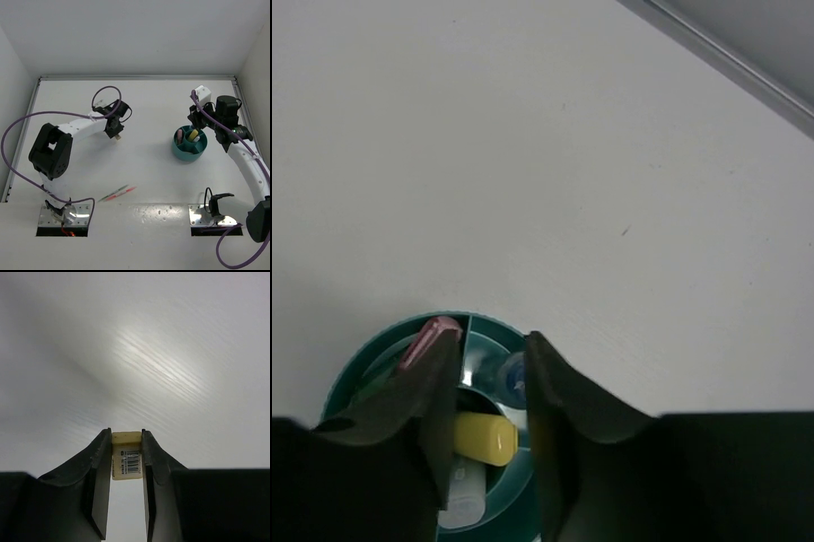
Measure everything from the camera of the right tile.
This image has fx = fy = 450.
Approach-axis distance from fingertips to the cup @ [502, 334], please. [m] The cup @ [502, 334] is 0.071 metres ahead.
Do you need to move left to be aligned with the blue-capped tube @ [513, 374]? no
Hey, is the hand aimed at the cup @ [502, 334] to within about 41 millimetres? no
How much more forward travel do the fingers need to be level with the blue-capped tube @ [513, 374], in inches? I'd say 1.3 inches.
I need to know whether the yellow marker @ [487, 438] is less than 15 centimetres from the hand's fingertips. yes
